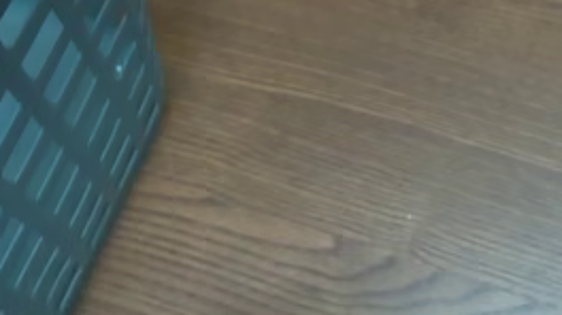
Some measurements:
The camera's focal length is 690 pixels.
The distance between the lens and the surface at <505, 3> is 49 cm.
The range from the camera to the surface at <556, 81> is 46 cm.
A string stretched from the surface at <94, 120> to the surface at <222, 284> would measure 14 cm.
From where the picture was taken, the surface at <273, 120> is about 47 cm away.
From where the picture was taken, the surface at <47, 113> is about 31 cm away.
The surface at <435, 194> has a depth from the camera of 44 cm.
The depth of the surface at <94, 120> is 35 cm.
